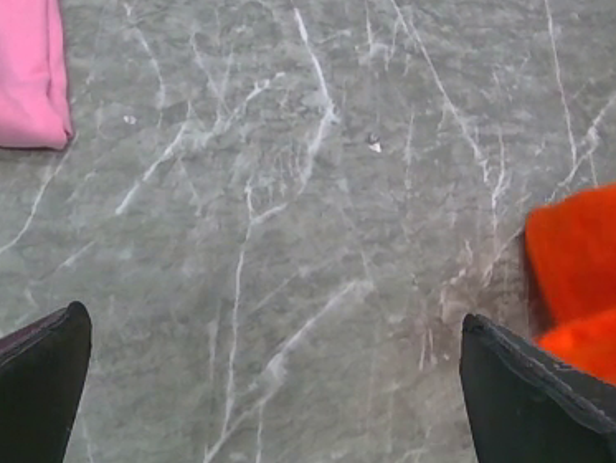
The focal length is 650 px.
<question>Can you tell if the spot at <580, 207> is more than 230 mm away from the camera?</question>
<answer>yes</answer>
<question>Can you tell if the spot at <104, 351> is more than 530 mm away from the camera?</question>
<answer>no</answer>
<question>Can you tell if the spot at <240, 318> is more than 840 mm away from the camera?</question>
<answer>no</answer>
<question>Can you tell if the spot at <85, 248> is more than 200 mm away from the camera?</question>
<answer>yes</answer>
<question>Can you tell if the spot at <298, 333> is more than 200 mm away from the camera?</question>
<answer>yes</answer>
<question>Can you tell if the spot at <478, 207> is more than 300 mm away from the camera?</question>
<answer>yes</answer>
